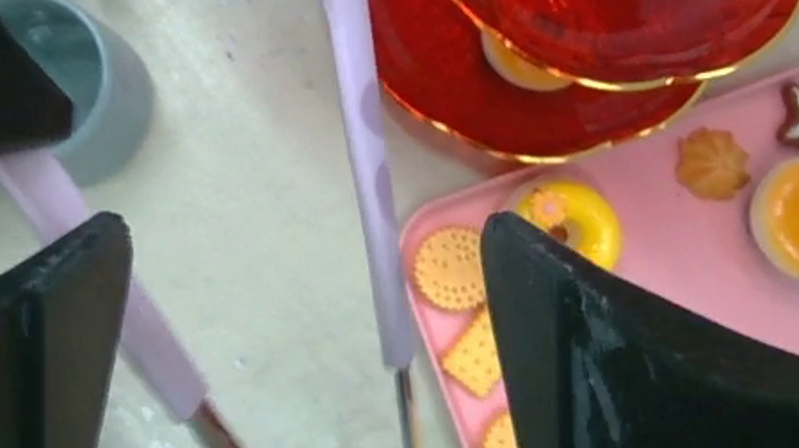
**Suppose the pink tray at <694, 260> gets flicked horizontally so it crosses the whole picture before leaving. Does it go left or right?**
Left

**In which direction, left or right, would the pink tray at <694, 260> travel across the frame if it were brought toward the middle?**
Left

